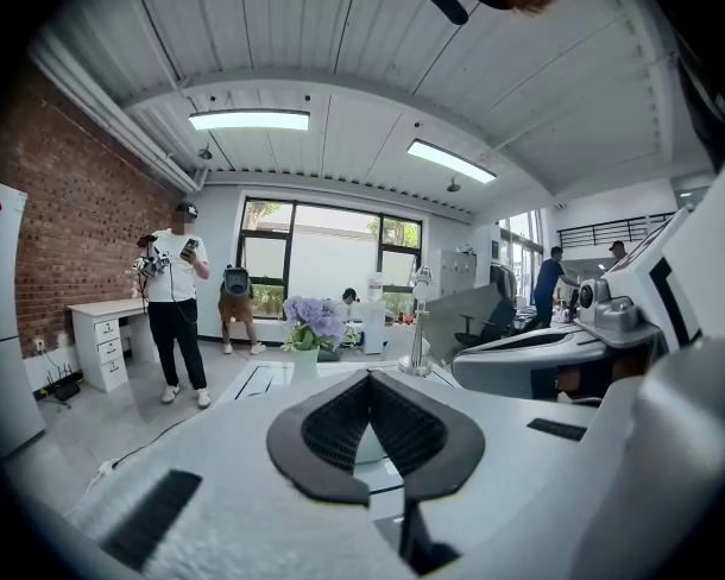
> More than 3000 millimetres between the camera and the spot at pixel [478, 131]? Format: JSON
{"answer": false}
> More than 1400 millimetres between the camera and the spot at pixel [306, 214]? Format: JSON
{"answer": true}
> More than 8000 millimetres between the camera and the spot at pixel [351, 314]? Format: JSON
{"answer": false}
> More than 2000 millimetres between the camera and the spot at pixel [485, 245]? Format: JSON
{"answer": true}
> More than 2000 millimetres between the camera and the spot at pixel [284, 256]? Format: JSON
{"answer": true}
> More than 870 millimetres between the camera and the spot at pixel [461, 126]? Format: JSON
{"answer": true}
